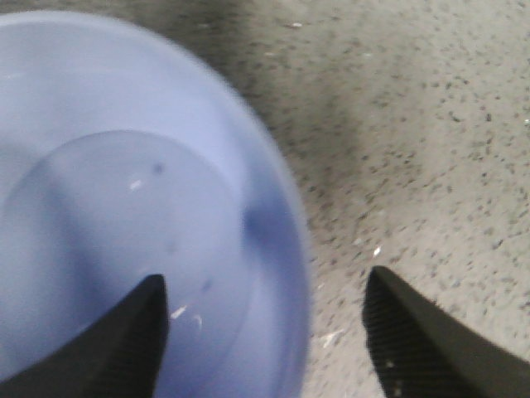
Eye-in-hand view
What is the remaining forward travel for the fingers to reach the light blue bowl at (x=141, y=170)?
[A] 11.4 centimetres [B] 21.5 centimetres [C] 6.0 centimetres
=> [C] 6.0 centimetres
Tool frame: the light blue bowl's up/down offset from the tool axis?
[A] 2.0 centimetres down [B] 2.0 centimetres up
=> [B] 2.0 centimetres up
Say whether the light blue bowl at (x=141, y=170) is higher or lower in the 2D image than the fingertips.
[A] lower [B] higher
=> [B] higher
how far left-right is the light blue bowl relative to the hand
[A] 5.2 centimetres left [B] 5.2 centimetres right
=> [A] 5.2 centimetres left
